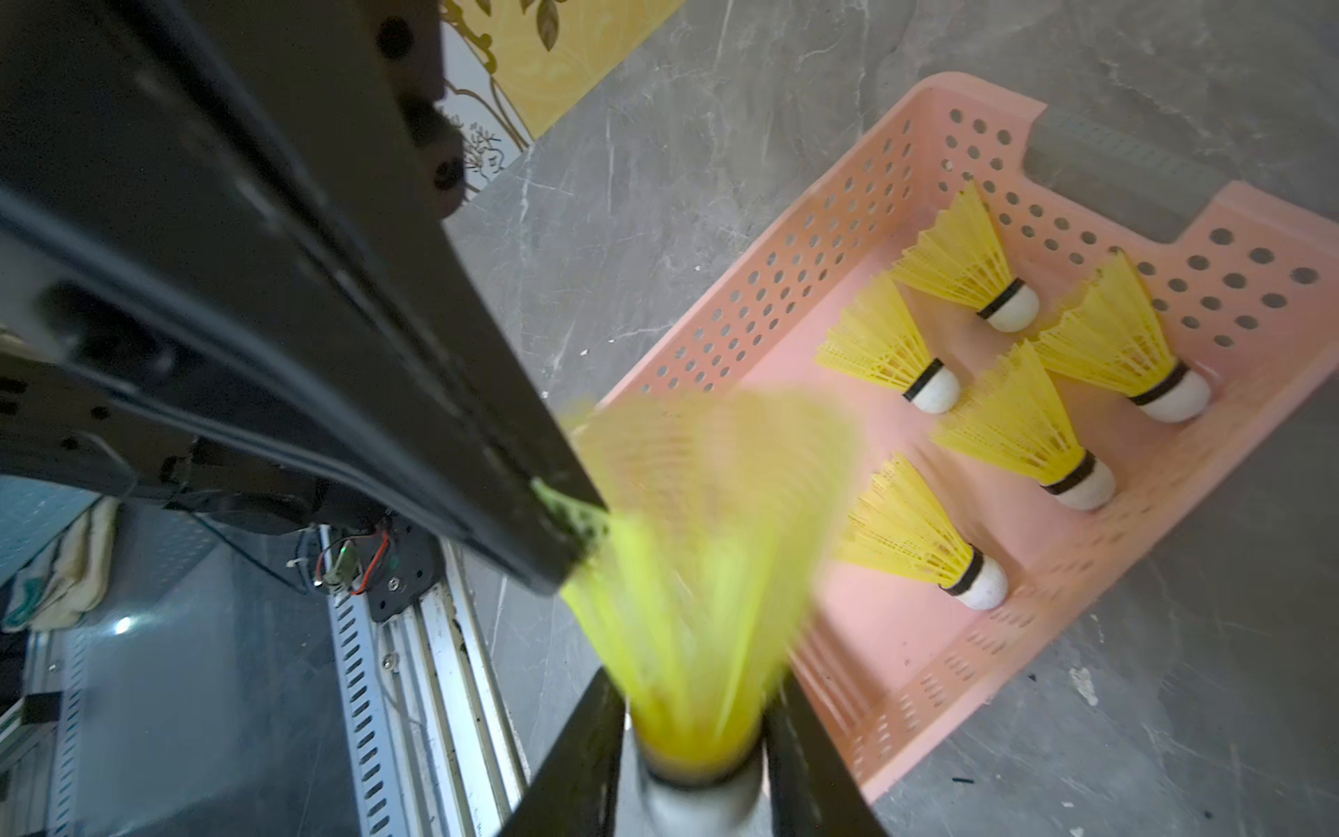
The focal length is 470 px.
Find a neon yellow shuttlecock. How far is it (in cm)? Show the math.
Pixel: (955, 263)
Edge pixels: (931, 227), (1028, 324)
Size in the image = √((1028 - 931)² + (324 - 227)²) = 137 px
Actual size ≈ 7.6 cm
Distance = focal length × actual size / size in the image = 470 × 7.6 / 137 = 26.1 cm
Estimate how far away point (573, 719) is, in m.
0.077
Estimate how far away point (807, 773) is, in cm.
6.7
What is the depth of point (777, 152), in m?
0.393
